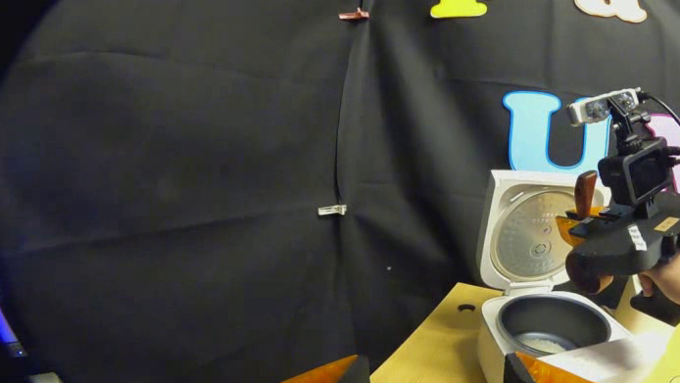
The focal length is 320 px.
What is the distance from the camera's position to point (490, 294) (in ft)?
2.57

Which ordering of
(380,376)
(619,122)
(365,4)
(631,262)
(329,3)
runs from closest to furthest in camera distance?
1. (631,262)
2. (619,122)
3. (380,376)
4. (329,3)
5. (365,4)

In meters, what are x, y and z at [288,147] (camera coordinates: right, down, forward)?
(-0.147, -0.137, 0.858)

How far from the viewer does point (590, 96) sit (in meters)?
0.62

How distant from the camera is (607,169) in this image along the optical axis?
248mm

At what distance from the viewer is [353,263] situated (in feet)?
3.42

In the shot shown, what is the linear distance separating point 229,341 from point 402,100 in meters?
0.94

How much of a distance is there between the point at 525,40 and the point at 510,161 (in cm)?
42.8

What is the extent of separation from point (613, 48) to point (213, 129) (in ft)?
3.58

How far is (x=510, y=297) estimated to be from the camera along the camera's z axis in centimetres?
48.7

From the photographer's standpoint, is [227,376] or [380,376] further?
[227,376]

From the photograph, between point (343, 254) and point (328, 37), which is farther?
point (343, 254)

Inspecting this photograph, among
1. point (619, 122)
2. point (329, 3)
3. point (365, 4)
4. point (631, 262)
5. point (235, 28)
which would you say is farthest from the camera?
point (365, 4)

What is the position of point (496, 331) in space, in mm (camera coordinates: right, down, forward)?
(233, 252, 399)

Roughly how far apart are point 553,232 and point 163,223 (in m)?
0.79

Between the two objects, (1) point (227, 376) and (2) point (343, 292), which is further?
(2) point (343, 292)

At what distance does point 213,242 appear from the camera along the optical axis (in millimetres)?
708

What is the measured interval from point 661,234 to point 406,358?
535mm

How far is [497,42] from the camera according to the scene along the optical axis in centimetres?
75.0

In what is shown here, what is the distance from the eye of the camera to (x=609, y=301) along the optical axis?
607mm

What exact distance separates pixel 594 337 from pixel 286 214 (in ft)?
2.65

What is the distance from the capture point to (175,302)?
62.3 cm

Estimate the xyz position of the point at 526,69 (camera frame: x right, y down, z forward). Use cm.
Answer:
(49.5, -41.7, 71.4)
